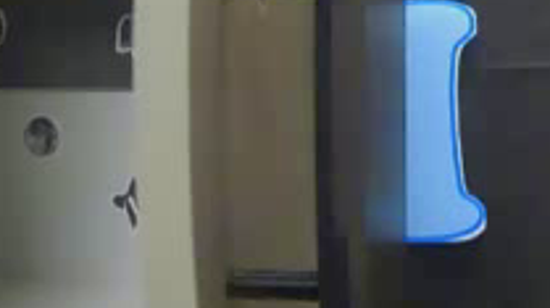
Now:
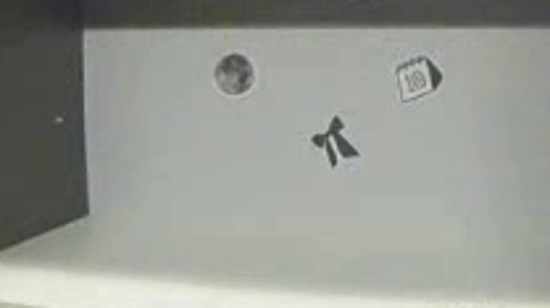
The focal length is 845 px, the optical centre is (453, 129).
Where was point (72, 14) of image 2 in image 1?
out of view
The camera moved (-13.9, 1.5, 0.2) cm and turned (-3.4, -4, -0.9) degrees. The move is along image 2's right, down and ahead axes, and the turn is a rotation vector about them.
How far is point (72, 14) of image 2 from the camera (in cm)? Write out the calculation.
Match in image 1: out of view, so can't triangulate
Depth: about 73.5 cm
